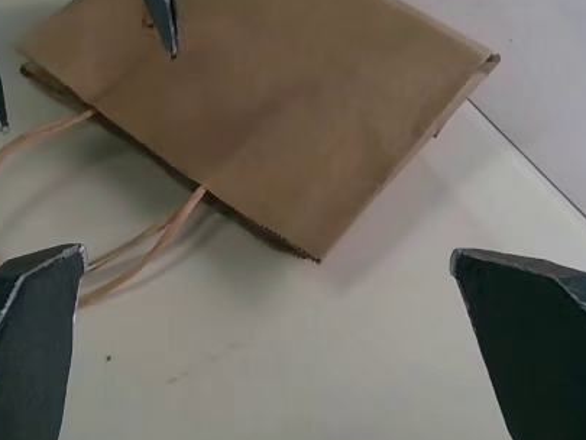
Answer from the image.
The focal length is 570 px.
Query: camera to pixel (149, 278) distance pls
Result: The camera is separated from pixel (149, 278) by 243 mm.
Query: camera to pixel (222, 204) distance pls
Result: The camera is separated from pixel (222, 204) by 273 mm.
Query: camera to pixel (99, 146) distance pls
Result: The camera is separated from pixel (99, 146) by 279 mm.
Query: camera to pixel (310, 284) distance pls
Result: The camera is separated from pixel (310, 284) by 256 mm.
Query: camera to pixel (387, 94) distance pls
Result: The camera is separated from pixel (387, 94) by 274 mm.
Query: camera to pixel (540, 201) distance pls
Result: The camera is separated from pixel (540, 201) by 306 mm.
